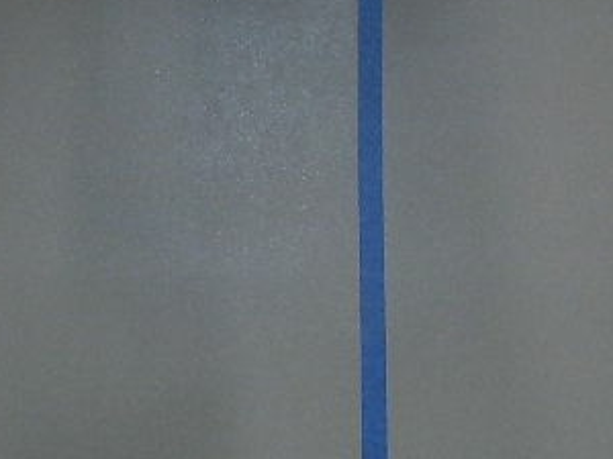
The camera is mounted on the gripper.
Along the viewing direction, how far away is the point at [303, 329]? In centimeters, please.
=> 38.0 centimeters
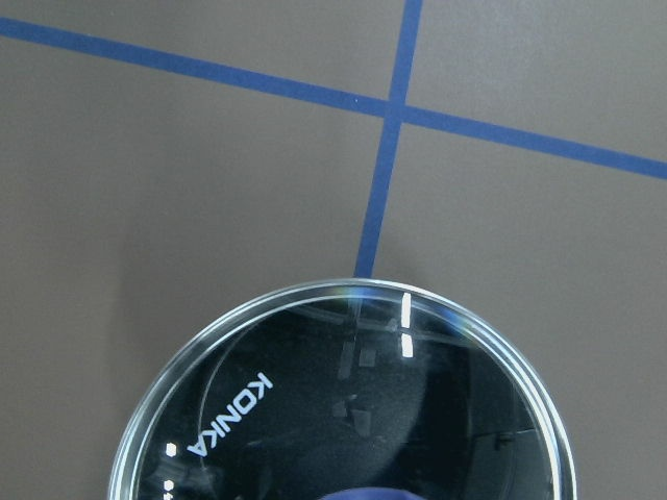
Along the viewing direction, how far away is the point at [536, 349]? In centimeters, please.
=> 27.7 centimeters
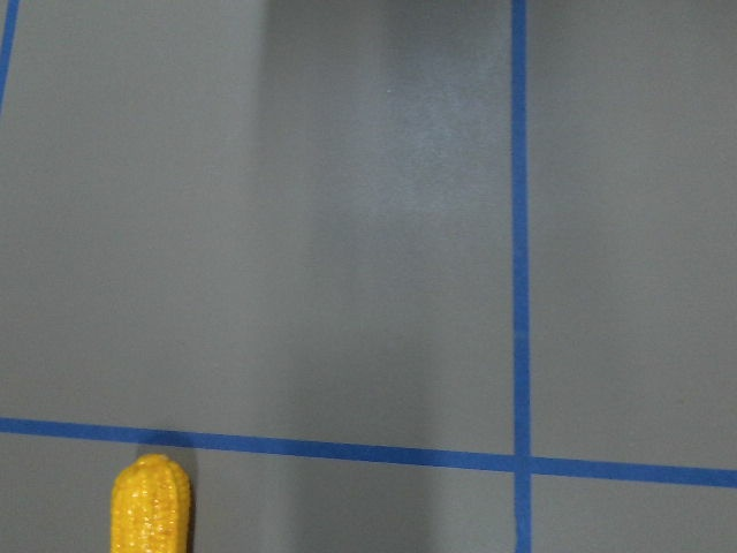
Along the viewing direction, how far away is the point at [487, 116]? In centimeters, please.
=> 36.5 centimeters
